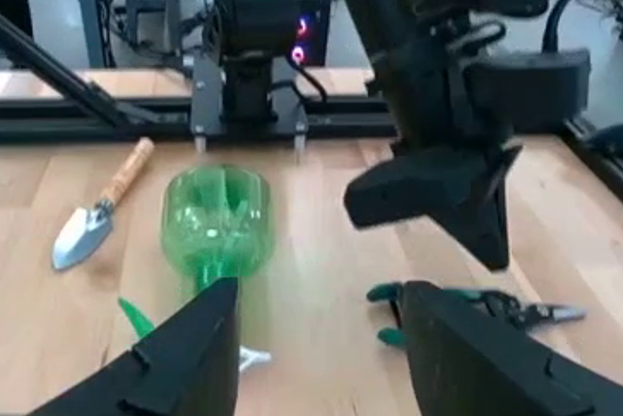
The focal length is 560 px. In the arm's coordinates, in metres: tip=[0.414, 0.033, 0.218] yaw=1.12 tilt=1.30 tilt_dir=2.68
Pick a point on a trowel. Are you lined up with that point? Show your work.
Trowel: at (83, 233)
Where the gripper would land, going straight down: below the image
Error right in the image: about -0.169 m
Error up in the image: about 0.290 m
Image right, in the arm's axes = (cos(yaw), sin(yaw)) = (cos(1.12), sin(1.12)) = (0.436, 0.900)
Image up, in the arm's axes = (-sin(yaw), cos(yaw)) = (-0.900, 0.436)
Move = error right * image right + error up * image up = -0.169 * (0.436, 0.900) + 0.290 * (-0.900, 0.436) = (-0.335, -0.026) m
New position = tip + move = (0.414, 0.033) + (-0.335, -0.026) = (0.079, 0.007) m
Length of the move = sqrt((-0.335)^2 + (-0.026)^2) = 0.336 m
Lined up (within 0.02 m)? 0.336 >= 0.02, so no
